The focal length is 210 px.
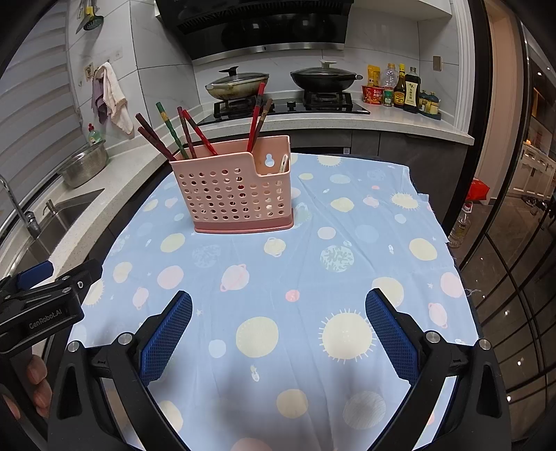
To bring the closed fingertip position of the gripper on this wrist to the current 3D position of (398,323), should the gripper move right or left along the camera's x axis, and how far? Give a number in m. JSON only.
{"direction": "right", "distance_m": 0.046}

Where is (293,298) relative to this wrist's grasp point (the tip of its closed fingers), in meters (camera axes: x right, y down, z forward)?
(0.017, 0.049, 0.144)

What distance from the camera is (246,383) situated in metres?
0.19

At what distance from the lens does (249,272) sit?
12.22 inches

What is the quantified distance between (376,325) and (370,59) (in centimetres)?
146.1

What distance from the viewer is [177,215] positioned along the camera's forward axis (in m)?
0.43

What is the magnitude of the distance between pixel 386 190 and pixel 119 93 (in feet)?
3.45

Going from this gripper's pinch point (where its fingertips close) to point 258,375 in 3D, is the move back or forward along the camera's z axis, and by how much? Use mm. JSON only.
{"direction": "forward", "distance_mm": 72}

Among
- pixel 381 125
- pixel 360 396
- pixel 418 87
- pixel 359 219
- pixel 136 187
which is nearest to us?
pixel 360 396

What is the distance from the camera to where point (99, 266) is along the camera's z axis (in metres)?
0.14

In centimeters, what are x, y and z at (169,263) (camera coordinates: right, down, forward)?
(-18.9, 5.2, 33.2)

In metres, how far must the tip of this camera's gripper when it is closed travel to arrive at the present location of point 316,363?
0.14

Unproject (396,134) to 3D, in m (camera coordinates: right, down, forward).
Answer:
(0.472, -0.402, 0.712)

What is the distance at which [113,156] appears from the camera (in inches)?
30.64

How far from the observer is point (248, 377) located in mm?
200

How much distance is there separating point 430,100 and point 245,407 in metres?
1.37

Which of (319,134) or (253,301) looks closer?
(253,301)

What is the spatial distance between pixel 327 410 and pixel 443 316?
0.20 meters

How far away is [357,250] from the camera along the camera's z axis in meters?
0.32

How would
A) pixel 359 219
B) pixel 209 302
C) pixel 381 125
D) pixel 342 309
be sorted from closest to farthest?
pixel 342 309
pixel 209 302
pixel 359 219
pixel 381 125

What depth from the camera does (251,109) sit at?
89.7cm

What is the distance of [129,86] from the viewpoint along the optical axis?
57.7 centimetres

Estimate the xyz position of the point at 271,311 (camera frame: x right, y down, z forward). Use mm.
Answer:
(-10, 100, 262)

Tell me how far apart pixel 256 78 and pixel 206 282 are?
92.9cm

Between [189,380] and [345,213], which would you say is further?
[345,213]

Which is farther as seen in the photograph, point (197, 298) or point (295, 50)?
point (295, 50)

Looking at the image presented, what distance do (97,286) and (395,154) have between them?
3.503 feet
